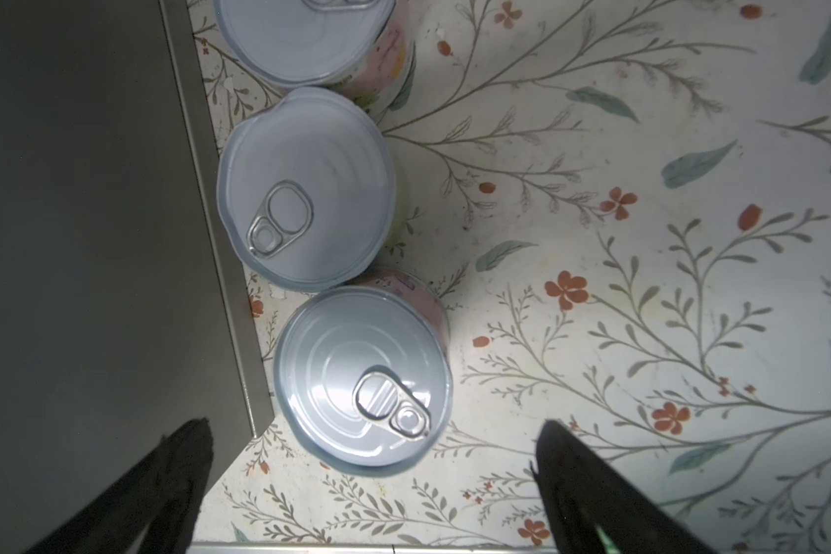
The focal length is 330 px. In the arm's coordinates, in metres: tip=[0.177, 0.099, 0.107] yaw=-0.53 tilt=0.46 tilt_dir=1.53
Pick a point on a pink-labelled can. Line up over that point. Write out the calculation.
Pink-labelled can: pixel (363, 376)
Where the gripper would land: (390, 381)
Gap right in the image ~ -0.011 m
Gap up in the image ~ 0.001 m
Image right, in the arm's axes = (cos(yaw), sin(yaw)) = (cos(-0.53), sin(-0.53)) = (0.863, -0.506)
Image up, in the arm's axes = (-sin(yaw), cos(yaw)) = (0.506, 0.863)
Move = gap right * image right + gap up * image up = -0.011 * (0.863, -0.506) + 0.001 * (0.506, 0.863) = (-0.009, 0.006) m
Target = tip + move = (0.177, 0.099) + (-0.009, 0.006) = (0.168, 0.105) m
Length of the move = sqrt((-0.009)**2 + 0.006**2) = 0.011 m
Lined up before the move (within 0.02 m)? 0.011 < 0.02, so yes
